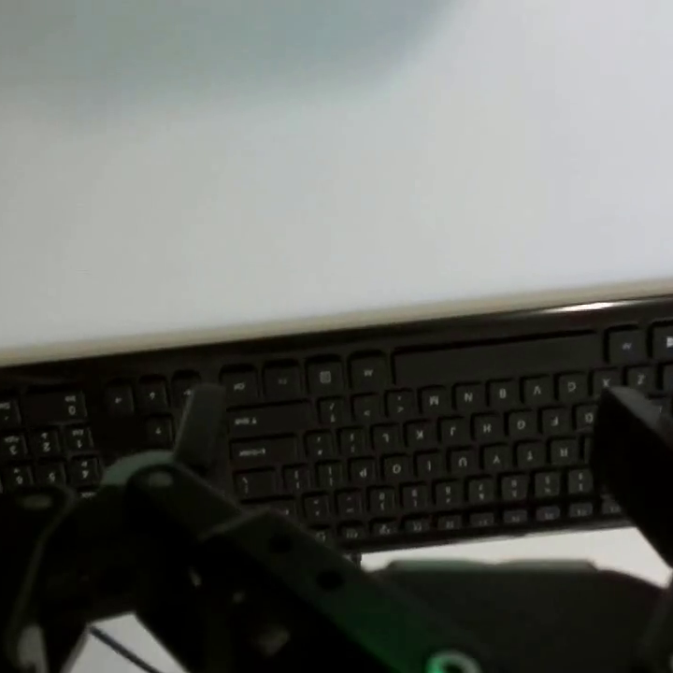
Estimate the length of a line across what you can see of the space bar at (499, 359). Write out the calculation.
Physical size ≈ 11.2 cm
Opposite edges: (395, 371), (601, 349)
Size in the image = √((601 - 395)² + (371 - 349)²) = 207 px
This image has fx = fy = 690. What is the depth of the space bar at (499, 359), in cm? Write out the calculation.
Depth = focal length · physical size / size in the image = 690 · 11.2 / 207 = 37.3 cm
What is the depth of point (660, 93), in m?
0.349
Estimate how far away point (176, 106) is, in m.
0.352
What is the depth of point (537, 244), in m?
0.373
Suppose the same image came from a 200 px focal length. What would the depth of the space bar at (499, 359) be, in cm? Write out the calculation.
Depth = focal length · physical size / size in the image = 200 · 11.2 / 207 = 10.8 cm
